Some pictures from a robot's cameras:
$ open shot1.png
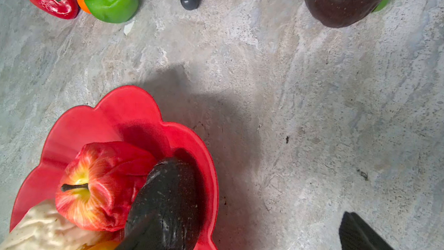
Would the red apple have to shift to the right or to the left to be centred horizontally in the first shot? Right
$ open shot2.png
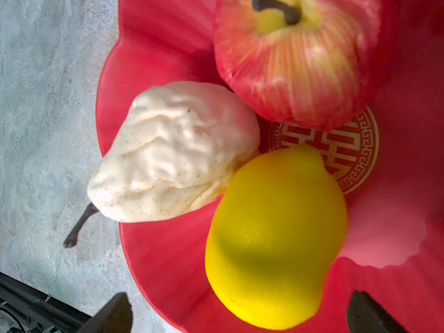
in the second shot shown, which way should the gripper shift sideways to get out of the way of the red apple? Left
